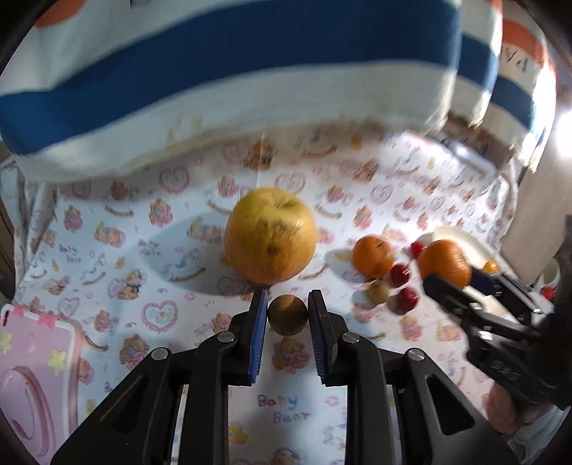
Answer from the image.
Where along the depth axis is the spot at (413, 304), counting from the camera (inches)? roughly 7.9 inches
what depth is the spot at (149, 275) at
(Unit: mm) roughly 193 millimeters
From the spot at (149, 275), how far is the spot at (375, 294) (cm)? roughly 23.3 centimeters
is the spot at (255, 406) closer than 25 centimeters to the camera yes
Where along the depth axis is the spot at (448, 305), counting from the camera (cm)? roughly 11.4 centimeters
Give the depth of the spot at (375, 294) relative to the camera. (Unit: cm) roughly 20.5 centimeters
